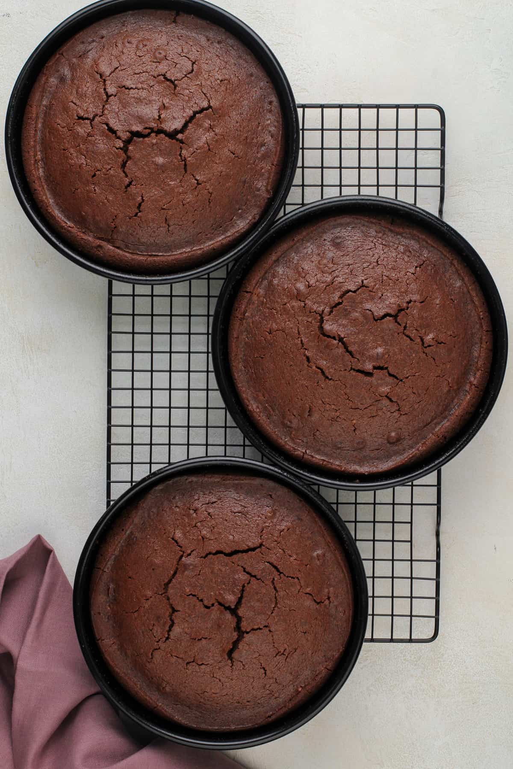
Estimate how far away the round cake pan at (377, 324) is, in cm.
126.5
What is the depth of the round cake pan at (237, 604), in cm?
126.4
